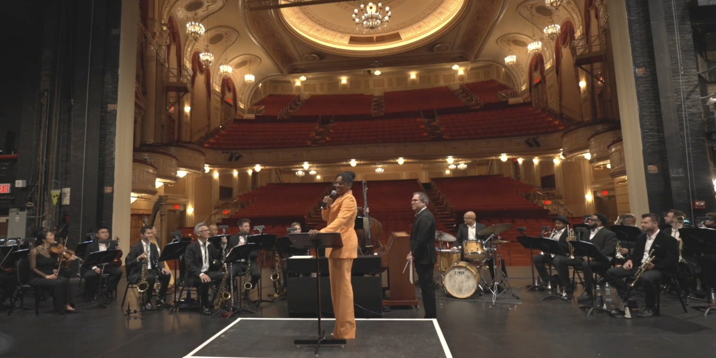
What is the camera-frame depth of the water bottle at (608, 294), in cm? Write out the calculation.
Opposite edges: (606, 282), (609, 309)
True span across the line of sight: about 33.6 cm
Span in pixels = sqrt((609 - 606)^2 + (309 - 282)^2) = 27 px
Focal length: about 390 px
Depth = focal length * true span / span in pixels = 390 * 33.6 / 27 = 485.3 cm
